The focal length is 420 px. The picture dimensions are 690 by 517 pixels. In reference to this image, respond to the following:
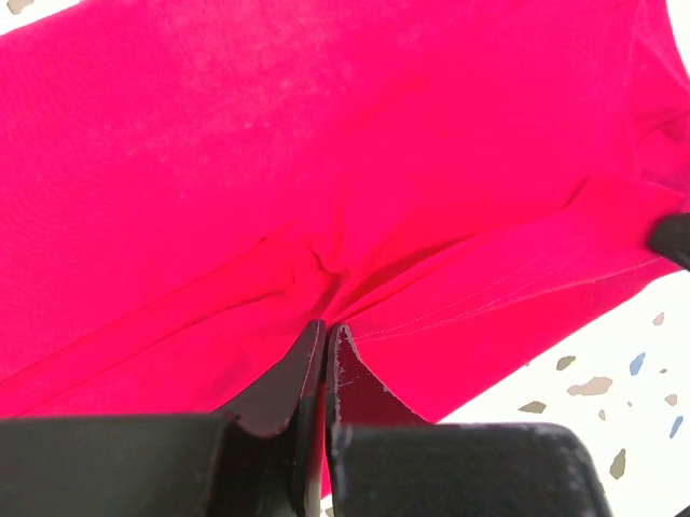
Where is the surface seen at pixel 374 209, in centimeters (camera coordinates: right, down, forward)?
(1.0, -2.3, 18.3)

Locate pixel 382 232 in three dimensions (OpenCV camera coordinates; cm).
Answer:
(1.3, -1.3, 18.5)

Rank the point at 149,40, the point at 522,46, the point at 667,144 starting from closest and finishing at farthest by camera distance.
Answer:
the point at 149,40
the point at 522,46
the point at 667,144

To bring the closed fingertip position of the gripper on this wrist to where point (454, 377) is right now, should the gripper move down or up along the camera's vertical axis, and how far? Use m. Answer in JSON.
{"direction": "down", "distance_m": 0.035}

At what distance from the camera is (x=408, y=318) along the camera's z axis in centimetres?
18.5

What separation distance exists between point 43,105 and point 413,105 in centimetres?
14.7

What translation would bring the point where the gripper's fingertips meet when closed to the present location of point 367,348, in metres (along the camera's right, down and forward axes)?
(0.015, 0.017, 0.053)

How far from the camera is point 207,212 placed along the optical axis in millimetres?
175

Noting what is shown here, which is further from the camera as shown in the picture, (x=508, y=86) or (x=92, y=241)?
(x=508, y=86)

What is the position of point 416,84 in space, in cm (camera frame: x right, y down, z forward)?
(2.8, -7.8, 18.4)

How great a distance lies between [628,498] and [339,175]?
274 millimetres

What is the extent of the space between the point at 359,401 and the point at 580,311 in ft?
0.623

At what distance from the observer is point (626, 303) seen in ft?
0.790

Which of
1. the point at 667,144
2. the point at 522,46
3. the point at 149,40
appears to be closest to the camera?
the point at 149,40

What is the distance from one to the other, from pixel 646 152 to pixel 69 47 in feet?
0.872

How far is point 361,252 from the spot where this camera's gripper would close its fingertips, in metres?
0.046

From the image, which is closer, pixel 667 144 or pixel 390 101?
pixel 390 101

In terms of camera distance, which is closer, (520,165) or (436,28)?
(436,28)

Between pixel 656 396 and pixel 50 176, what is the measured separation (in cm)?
34.1

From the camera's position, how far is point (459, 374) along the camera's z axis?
0.217m

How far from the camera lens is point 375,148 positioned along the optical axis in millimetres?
184

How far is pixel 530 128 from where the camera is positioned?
197 mm

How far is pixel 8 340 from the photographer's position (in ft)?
0.545

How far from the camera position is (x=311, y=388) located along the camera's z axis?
0.291 ft

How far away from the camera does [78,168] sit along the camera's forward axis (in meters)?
0.162

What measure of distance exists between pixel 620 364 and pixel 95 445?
0.929 feet

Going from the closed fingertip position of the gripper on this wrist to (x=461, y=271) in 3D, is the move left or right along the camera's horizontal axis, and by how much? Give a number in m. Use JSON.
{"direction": "right", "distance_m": 0.057}
